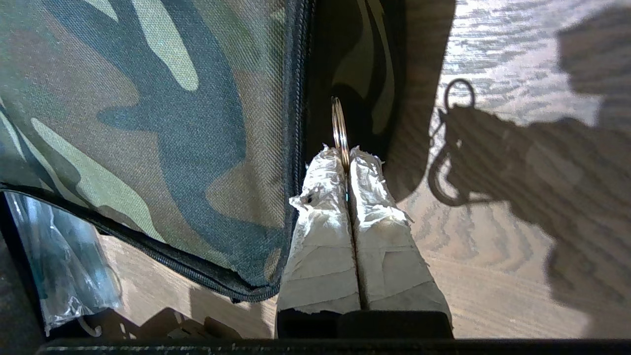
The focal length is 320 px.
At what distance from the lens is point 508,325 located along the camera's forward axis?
0.905ft

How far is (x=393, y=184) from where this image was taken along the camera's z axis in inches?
11.34

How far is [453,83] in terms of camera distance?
240 mm

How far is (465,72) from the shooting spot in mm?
234

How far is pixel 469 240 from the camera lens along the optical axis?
0.888ft

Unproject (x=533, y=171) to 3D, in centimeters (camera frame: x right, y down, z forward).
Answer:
(15.9, -0.5, 23.2)

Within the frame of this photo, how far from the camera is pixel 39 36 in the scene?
0.170 m

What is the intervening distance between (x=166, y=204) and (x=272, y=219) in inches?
2.75

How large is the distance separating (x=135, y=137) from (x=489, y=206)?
25.4cm

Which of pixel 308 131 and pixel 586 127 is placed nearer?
pixel 308 131

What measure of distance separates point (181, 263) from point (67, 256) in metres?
0.566

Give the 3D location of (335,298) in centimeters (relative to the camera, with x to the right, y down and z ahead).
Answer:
(0.4, 2.8, 7.3)

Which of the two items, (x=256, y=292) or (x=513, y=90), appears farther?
(x=513, y=90)

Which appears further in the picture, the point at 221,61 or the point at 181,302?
the point at 181,302

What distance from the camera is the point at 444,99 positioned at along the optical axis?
24.7 cm

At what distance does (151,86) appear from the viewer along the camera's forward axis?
0.503 feet

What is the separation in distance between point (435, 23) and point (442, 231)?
0.170 metres
